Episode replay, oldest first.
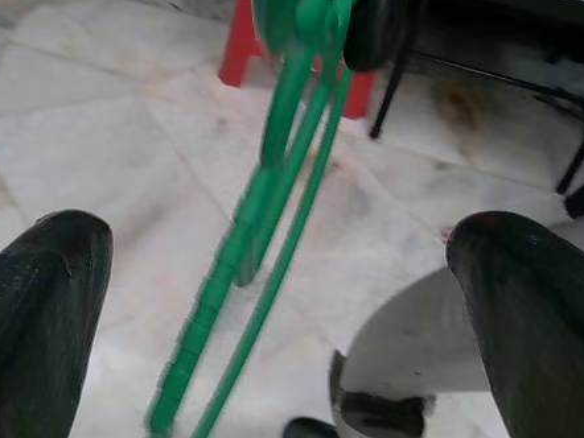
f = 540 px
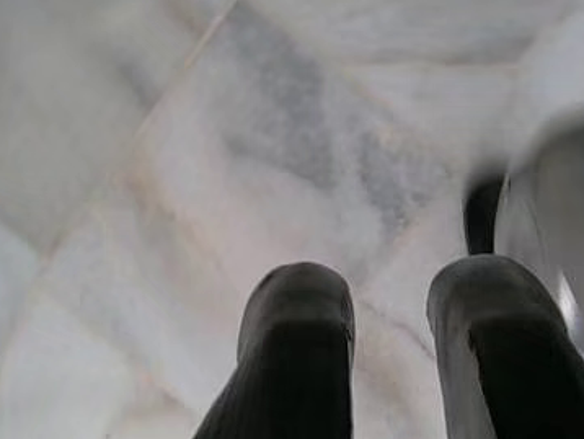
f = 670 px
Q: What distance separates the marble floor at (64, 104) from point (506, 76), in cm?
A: 42.6
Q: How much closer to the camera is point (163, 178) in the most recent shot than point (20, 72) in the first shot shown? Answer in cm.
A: 42.7
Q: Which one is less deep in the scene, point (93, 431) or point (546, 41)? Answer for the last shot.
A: point (546, 41)
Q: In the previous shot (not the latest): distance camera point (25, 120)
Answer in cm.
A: 102.8
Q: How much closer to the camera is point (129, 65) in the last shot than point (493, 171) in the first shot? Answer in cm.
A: 50.6
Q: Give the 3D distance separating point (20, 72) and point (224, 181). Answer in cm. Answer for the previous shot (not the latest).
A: 51.0
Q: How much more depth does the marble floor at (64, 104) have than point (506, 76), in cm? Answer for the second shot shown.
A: 10.1
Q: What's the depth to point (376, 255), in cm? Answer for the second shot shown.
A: 62.0
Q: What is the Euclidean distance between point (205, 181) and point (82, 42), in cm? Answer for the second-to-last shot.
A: 46.6
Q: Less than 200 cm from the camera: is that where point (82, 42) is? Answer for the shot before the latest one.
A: yep
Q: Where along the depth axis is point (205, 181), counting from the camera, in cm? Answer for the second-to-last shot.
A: 102.8
